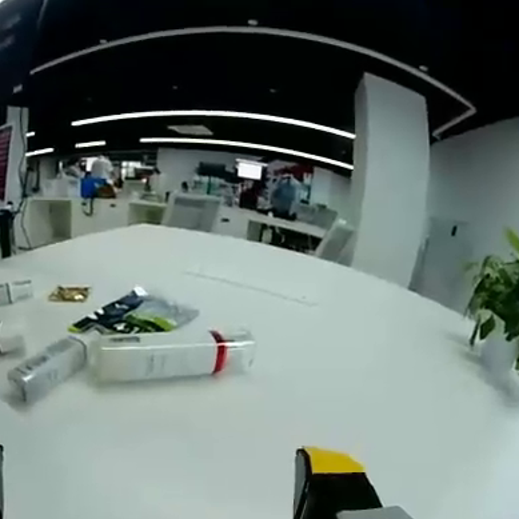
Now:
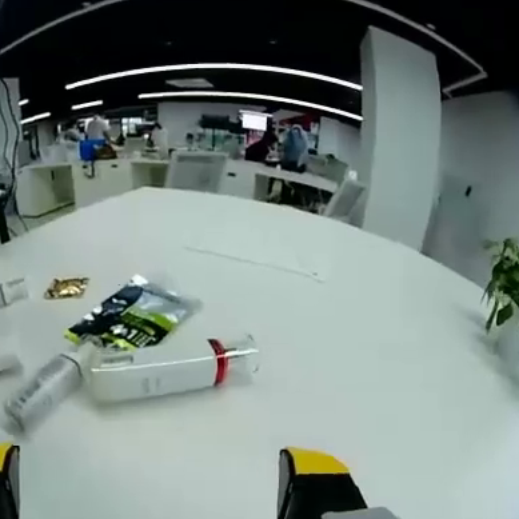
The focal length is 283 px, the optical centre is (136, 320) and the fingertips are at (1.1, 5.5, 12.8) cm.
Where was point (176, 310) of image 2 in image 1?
[176, 316]
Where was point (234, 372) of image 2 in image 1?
[231, 363]
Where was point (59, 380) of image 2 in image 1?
[66, 357]
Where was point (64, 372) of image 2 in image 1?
[71, 350]
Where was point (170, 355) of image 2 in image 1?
[174, 340]
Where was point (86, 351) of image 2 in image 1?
[91, 338]
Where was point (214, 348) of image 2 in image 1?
[214, 338]
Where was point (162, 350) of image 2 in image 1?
[166, 336]
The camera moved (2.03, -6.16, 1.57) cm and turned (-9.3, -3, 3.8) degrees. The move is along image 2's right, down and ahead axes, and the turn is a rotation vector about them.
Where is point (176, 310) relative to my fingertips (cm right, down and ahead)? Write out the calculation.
Match in image 1: (176, 316)
Lens distortion: small
Without the rotation = (176, 316) rotated by (9.3, 3, -3.8) degrees = (190, 266)
Parallax in y = 266 - 310 = -44 px
Pixels from centre = 266 - 320 = -54 px
Depth = (focal length * move down - pixels from centre * move ahead) / parallax = (283 * (-6.16) - (-54) * 1.57) / (-44) = (-1743.28 - (-84.78)) / (-44) = -1658.5 / (-44) = 37.7 cm
Right of the camera = (x - centre x) * depth / focal length = (176 - 136) * 37.7 / 283 = 5.3 cm
Down from the camera = (y - centre y) * depth / focal length = (310 - 320) * 37.7 / 283 = -1.3 cm
From the fingertips = (right, down, depth) - fingertips = (5.3, -1.3, 37.7) - (1.1, 5.5, 12.8) = (4.2, -6.8, 24.9) cm
Would closing now pinch that exact spot? no
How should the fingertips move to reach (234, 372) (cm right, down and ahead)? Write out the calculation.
Match in image 1: (231, 363)
Lens distortion: small
Without the rotation = (231, 363) rotated by (9.3, 3, -3.8) degrees = (248, 310)
Parallax in y = 310 - 372 = -62 px
Pixels from centre = 310 - 320 = -10 px
Depth = (focal length * move down - pixels from centre * move ahead) / parallax = (283 * (-6.16) - (-10) * 1.57) / (-62) = (-1743.28 - (-15.7)) / (-62) = -1727.58 / (-62) = 27.9 cm
Right of the camera: about 10.2 cm
Down from the camera: about 5.5 cm
From the fingertips = (right, down, depth) - fingertips = (10.2, 5.5, 27.9) - (1.1, 5.5, 12.8) = (9.1, 0.0, 15.1) cm
Would closing now pinch that exact spot? no
